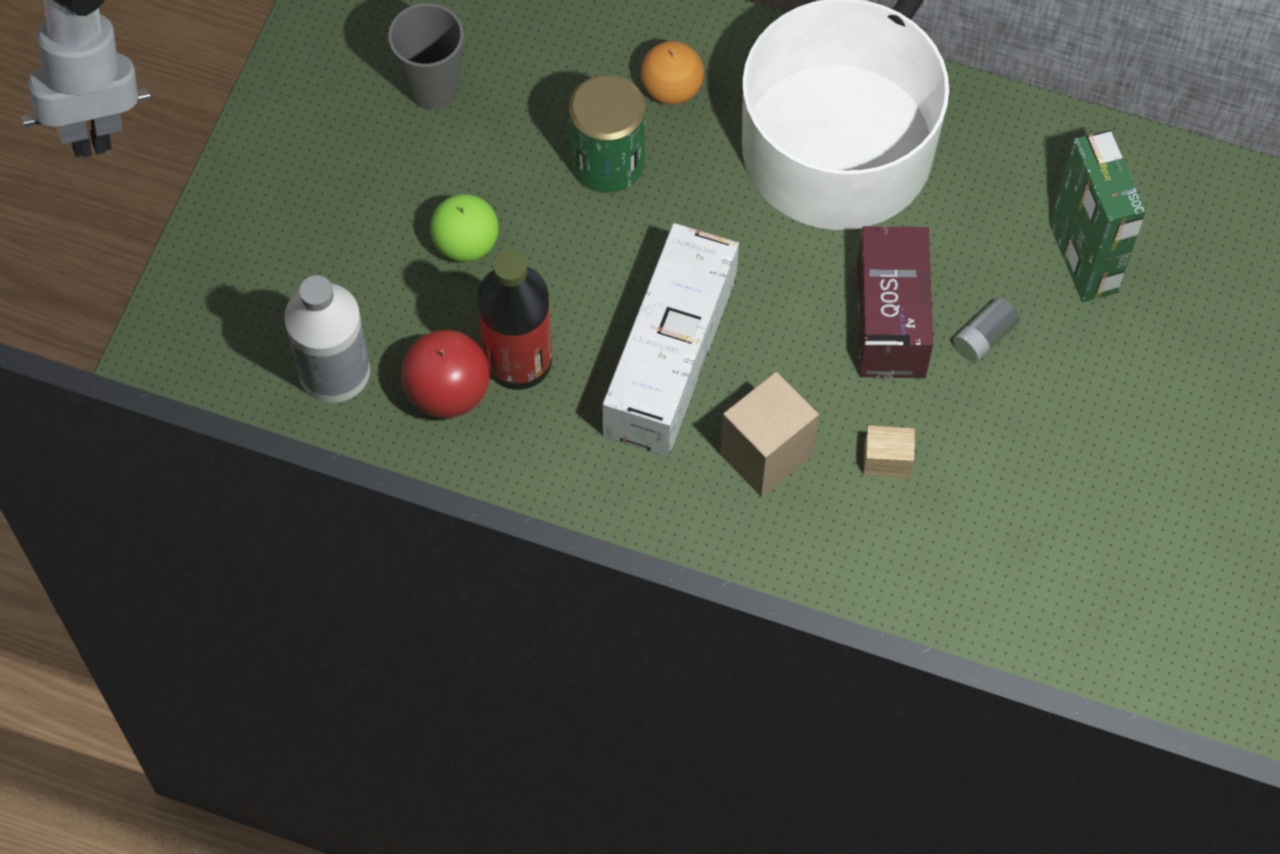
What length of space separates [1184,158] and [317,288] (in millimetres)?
894

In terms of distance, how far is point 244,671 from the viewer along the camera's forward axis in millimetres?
2685

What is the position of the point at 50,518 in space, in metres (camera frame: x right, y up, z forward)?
(-0.545, -0.085, 2.460)

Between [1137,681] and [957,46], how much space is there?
3.227 ft

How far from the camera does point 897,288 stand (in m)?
2.54

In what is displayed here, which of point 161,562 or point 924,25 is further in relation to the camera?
point 924,25

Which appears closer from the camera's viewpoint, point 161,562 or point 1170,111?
point 161,562

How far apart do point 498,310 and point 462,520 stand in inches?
15.40

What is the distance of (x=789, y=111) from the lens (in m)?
2.71

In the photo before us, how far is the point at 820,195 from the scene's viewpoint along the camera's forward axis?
2592 millimetres

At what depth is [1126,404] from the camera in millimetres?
2571

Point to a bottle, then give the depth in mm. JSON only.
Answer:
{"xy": [515, 323], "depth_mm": 2453}

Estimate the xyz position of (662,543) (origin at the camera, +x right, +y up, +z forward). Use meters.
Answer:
(0.021, -0.110, 2.508)

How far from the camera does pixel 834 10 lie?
8.670 feet

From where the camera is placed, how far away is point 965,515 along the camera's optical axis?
2.52 meters

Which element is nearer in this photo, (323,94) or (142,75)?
(323,94)

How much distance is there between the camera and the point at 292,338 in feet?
8.12

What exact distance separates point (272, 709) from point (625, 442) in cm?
51.5
